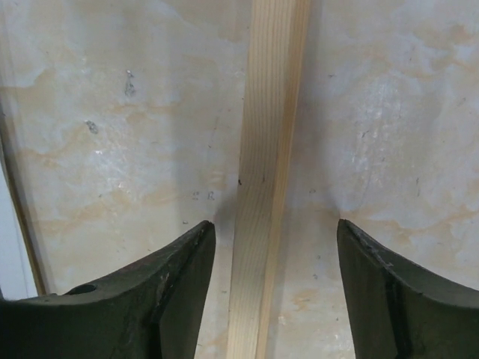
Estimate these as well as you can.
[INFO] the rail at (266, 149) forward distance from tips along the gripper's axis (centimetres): 2.1
